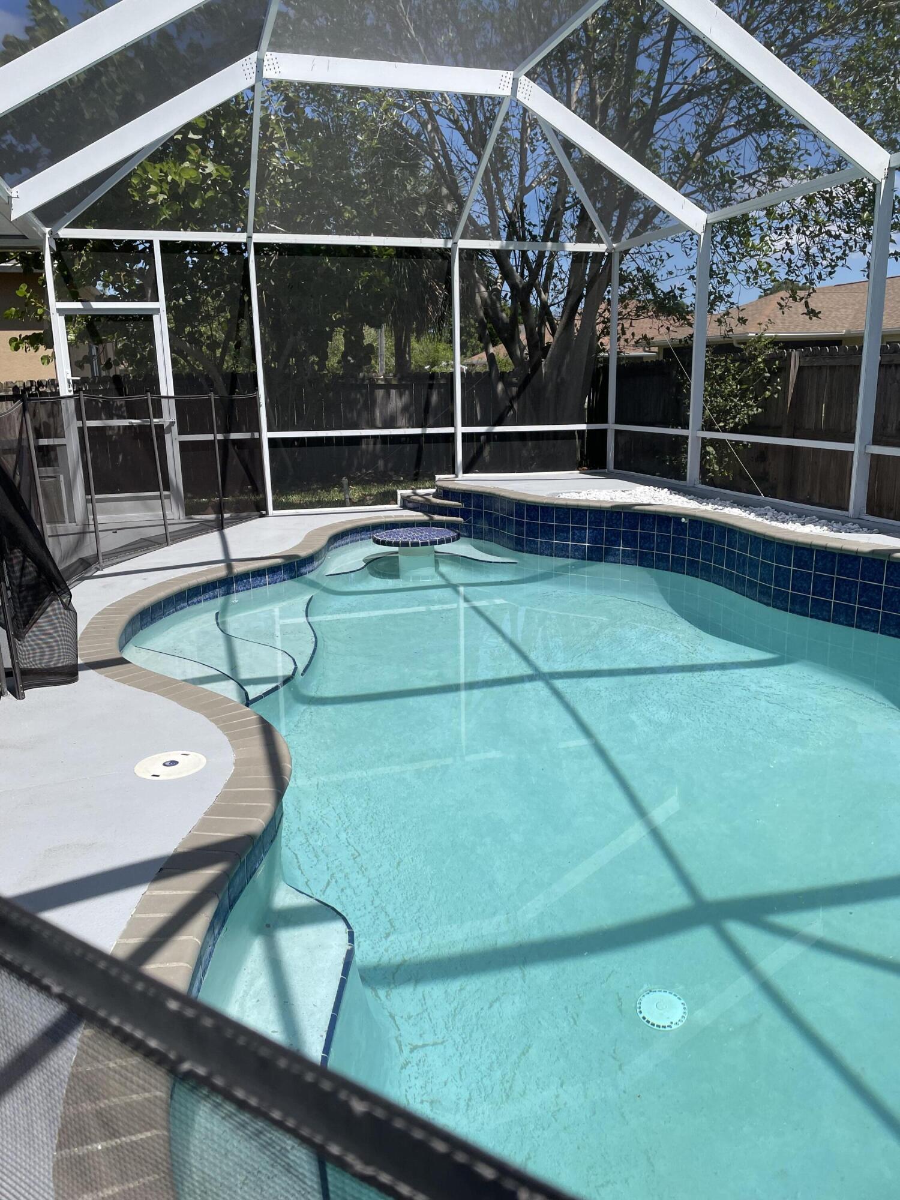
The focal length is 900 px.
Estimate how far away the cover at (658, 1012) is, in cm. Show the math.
Endpoints: (635, 1009), (687, 1009)
Physical span ~ 20.7 cm
Apparent span = 687 - 635 = 52 px
Depth = focal length * physical span / apparent span = 900 * 20.7 / 52 = 358.3 cm
